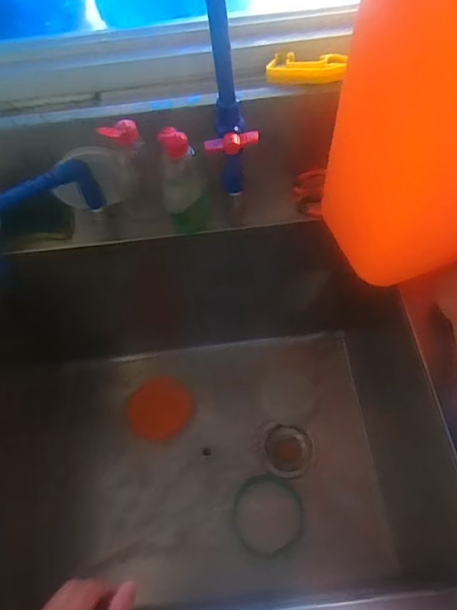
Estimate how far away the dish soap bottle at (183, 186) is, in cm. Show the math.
Edge pixels: (173, 127), (190, 233)
Actual span ≈ 14.5 cm
Span in the image = sqrt((190 - 173)^2 + (233 - 127)^2) = 107 px
Focal length ≈ 460 px
Depth = focal length * actual span / span in the image = 460 * 14.5 / 107 = 62.3 cm
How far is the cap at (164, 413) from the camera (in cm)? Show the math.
Edge pixels: (126, 409), (194, 409)
Actual span ≈ 13.3 cm
Span in the image = 194 - 126 = 68 px
Depth = focal length * actual span / span in the image = 460 * 13.3 / 68 = 90.0 cm
